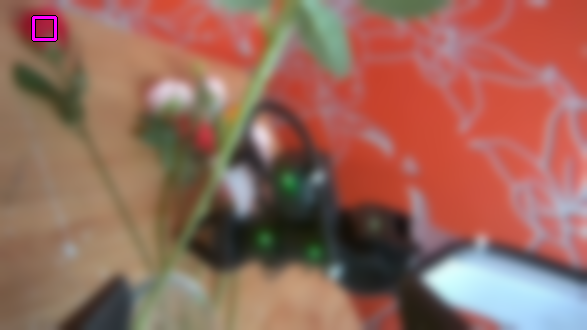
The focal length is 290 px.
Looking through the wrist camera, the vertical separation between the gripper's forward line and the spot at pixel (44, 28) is 1.7 centimeters up.
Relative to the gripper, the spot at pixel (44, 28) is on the left.
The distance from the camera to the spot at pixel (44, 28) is 38.6 centimeters.
